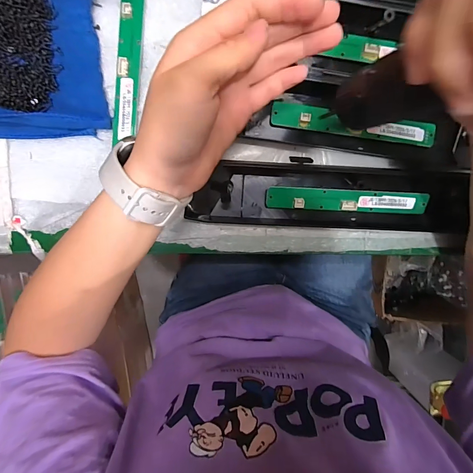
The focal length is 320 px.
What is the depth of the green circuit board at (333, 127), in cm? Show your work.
Edges: (270, 112), (435, 135)
Real span ≈ 13.9 cm
Span in pixels = √((435 − 270)² + (135 − 112)²) = 167 px
Depth = focal length × real span / span in pixels = 320 × 13.9 / 167 = 26.6 cm
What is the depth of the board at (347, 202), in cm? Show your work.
Edges: (265, 196), (427, 205)
Real span ≈ 13.8 cm
Span in pixels = √((427 − 265)² + (205 − 196)²) = 162 px
Depth = focal length × real span / span in pixels = 320 × 13.8 / 162 = 27.3 cm
